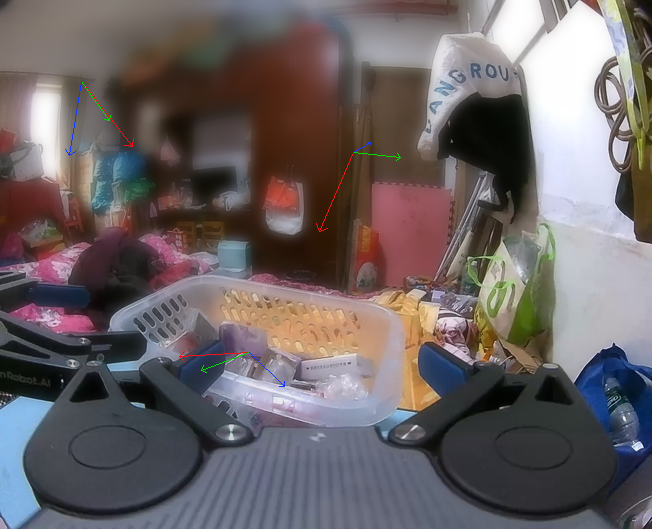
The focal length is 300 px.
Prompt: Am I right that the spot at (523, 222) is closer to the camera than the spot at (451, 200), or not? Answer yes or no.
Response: Yes

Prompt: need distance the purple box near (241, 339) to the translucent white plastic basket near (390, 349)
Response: 15.7 cm

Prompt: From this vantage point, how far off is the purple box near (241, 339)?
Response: 31.4 cm

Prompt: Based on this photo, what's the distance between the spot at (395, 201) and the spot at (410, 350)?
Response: 201.6 cm

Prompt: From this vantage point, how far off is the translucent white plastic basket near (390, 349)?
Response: 26.9 cm

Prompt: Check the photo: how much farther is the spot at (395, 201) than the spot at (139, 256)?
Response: 154.0 cm

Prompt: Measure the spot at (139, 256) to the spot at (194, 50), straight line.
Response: 252.2 cm

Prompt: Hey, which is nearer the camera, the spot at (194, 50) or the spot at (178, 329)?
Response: The spot at (178, 329)

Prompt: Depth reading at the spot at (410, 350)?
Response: 83.7 cm

